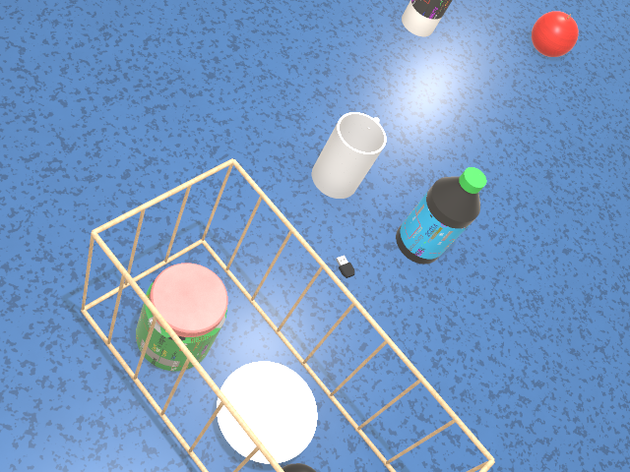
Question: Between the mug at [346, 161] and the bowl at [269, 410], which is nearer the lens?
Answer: The bowl is closer.

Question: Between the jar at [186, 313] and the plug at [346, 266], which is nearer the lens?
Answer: The jar is closer.

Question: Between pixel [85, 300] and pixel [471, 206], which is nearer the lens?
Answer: Pixel [85, 300] is closer.

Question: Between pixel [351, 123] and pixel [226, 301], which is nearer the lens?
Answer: Pixel [226, 301] is closer.

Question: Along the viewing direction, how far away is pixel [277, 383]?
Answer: Roughly 807 millimetres from the viewpoint.

